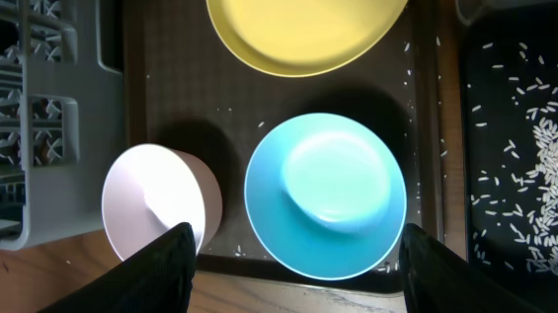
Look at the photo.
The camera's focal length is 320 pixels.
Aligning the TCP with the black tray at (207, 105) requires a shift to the left.
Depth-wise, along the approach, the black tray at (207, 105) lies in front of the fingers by 0.228 m.
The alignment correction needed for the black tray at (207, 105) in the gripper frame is 0.086 m to the left and 0.035 m down.
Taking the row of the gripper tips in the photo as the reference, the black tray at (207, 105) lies above it.
